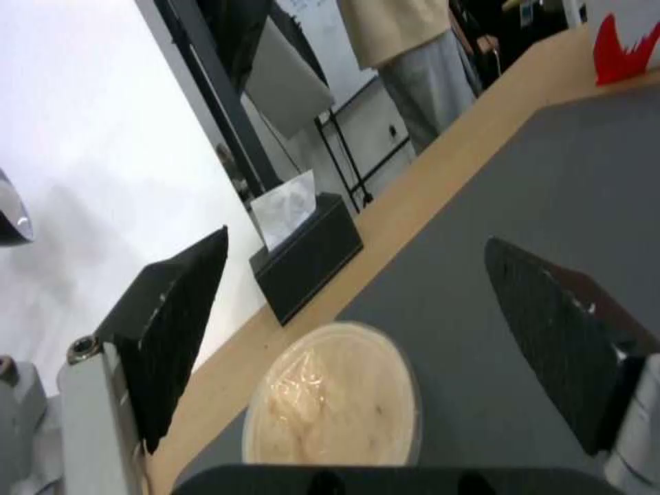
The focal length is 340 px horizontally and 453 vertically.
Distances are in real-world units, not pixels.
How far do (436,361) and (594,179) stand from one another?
269 millimetres

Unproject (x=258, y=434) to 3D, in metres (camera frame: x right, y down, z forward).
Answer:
(-0.069, 0.136, 0.322)

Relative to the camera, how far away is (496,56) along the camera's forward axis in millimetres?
1873

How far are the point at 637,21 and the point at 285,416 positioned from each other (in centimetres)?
61.1

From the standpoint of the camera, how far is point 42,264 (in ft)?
2.12

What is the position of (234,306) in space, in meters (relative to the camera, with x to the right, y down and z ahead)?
(-0.219, 0.102, 0.767)

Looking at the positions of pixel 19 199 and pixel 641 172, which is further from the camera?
pixel 19 199

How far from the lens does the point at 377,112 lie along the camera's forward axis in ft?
9.96

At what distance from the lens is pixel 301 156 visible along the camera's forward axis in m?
2.96

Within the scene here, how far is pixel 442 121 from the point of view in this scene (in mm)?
1254

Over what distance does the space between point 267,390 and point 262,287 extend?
25.3cm

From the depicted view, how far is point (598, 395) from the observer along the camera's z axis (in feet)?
0.26

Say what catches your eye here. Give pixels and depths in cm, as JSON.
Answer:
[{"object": "beige bowl", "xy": [333, 402], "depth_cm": 35.6}]

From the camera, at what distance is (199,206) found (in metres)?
0.72

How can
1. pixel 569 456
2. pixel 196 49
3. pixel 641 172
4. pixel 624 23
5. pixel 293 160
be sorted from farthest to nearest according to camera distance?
pixel 293 160 > pixel 196 49 > pixel 624 23 > pixel 641 172 > pixel 569 456

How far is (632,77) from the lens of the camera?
0.51 m

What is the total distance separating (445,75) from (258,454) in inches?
46.35

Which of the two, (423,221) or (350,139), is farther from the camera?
(350,139)
